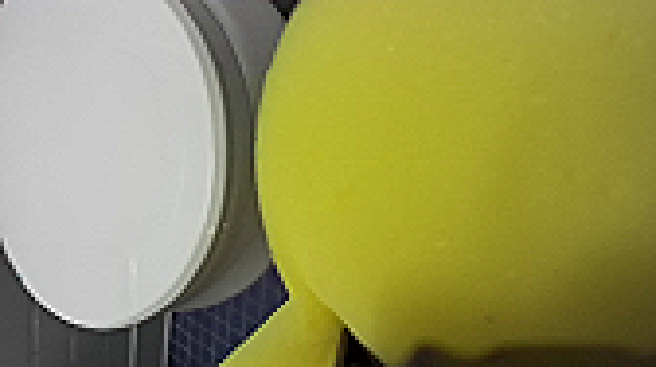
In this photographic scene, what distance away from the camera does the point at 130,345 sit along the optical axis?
39.21 inches

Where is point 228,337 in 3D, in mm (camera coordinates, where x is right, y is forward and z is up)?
(-243, 916, -407)

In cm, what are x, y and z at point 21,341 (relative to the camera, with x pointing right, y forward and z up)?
(-68.4, 77.8, -35.7)

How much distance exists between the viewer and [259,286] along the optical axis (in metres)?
0.835

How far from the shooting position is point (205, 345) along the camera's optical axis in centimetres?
97.4

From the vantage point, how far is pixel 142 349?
1.006 metres

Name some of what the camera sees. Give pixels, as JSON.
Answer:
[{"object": "white lid", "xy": [95, 146]}, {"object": "yellow sponge", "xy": [458, 169]}]

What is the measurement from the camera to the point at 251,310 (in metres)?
0.863

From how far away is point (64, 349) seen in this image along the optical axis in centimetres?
85.6

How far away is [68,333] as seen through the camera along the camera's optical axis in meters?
0.857

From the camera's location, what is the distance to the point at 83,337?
0.890m
